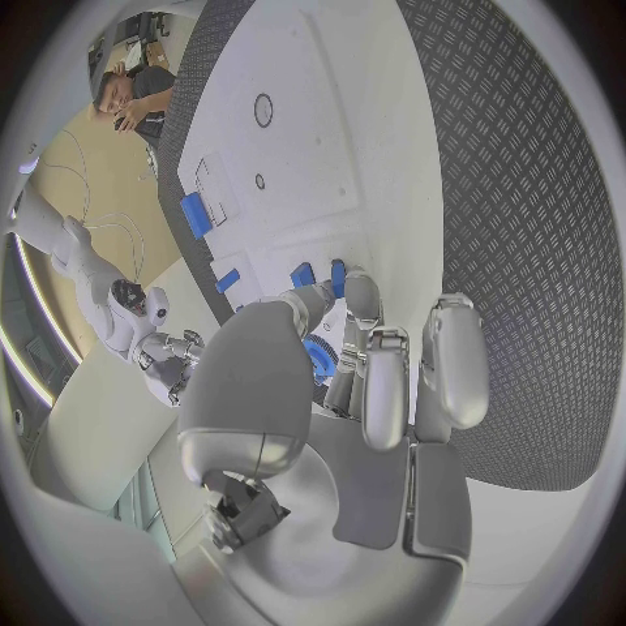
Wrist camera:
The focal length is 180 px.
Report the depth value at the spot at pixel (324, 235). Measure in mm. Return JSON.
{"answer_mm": 131}
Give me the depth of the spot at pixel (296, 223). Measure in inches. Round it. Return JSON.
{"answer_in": 6}
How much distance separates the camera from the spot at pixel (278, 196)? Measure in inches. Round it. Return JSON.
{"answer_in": 5}
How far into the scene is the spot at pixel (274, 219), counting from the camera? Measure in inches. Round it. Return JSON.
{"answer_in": 6}
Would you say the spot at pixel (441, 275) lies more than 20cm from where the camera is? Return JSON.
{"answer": false}
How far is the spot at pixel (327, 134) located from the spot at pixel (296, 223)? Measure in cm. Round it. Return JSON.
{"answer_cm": 6}
